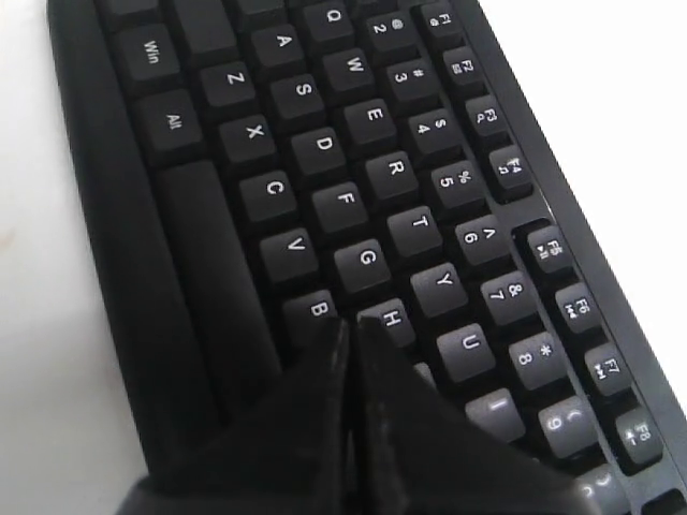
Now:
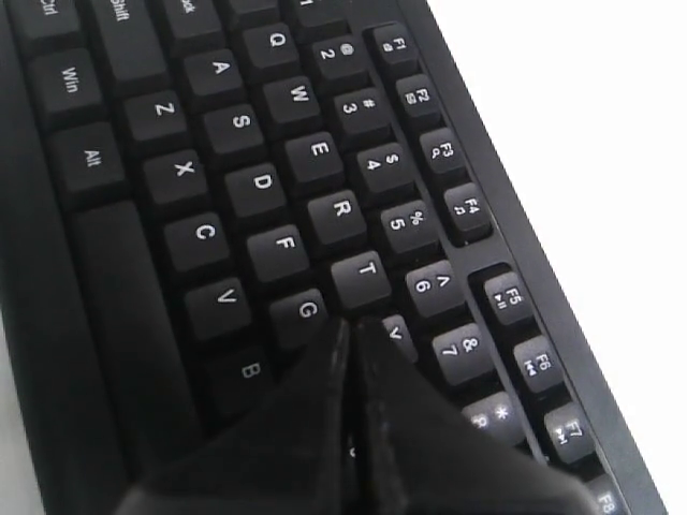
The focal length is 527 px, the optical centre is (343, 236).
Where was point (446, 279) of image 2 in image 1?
[491, 232]
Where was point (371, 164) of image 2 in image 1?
[422, 128]
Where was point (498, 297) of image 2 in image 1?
[540, 248]
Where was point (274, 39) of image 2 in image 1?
[331, 15]
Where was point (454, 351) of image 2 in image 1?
[501, 295]
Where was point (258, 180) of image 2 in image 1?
[320, 142]
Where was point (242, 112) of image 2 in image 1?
[304, 80]
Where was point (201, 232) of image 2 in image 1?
[271, 187]
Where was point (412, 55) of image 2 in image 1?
[456, 29]
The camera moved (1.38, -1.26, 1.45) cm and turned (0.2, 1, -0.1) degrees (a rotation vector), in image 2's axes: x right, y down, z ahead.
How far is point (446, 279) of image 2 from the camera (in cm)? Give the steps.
Same point in image 1: (491, 232)
Lens distortion: small
Corrected for the turn = (491, 232) rotated by (-0.2, -1, 0.1) degrees = (481, 234)
Disparity in y = 234 - 279 = -45 px
Pixels from centre = 234 - 236 = -2 px
Depth = (focal length * move down - pixels from centre * move ahead) / disparity = (527 * (-1.26) - (-2) * 1.45) / (-45) = (-664.02 - (-2.9)) / (-45) = -661.12 / (-45) = 14.7 cm
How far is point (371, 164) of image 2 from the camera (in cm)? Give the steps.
Same point in image 1: (422, 128)
Lens distortion: small
Corrected for the turn = (422, 128) rotated by (-0.2, -1, 0.1) degrees = (413, 130)
Disparity in x = 413 - 371 = 42 px
Pixels from centre = 413 - 343 = 70 px
Depth = (focal length * move right - pixels from centre * move ahead) / disparity = (527 * 1.38 - 70 * 1.45) / 42 = (727.26 - 101.5) / 42 = 625.76 / 42 = 14.9 cm
